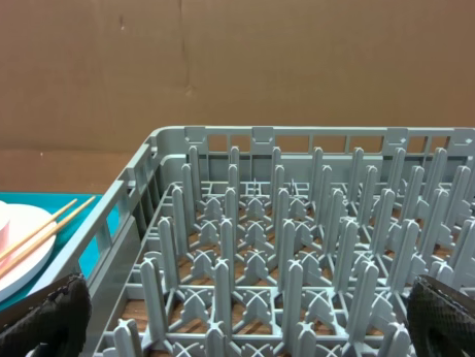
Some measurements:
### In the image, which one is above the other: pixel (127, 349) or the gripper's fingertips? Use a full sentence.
The gripper's fingertips appear above pixel (127, 349) in the image.

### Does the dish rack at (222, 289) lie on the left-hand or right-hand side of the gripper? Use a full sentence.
To line up with the dish rack at (222, 289), the gripper must shift left.

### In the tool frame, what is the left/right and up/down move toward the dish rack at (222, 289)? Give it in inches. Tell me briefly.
It's 0.7 inches left and 4.2 inches down.

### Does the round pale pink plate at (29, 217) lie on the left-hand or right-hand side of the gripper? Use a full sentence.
To line up with the round pale pink plate at (29, 217), the gripper must shift left.

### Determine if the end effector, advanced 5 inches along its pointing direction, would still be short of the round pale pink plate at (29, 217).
yes

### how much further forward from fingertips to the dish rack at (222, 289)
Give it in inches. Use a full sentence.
The forward distance from the fingertips along the gripper's pointing direction to the dish rack at (222, 289) is 4.4 inches.

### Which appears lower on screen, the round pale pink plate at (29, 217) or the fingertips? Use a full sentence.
In the photo, the fingertips appear lower than the round pale pink plate at (29, 217).

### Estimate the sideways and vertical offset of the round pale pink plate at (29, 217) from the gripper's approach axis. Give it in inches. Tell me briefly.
Move the gripper 10.3 inches left and 5.7 inches down.

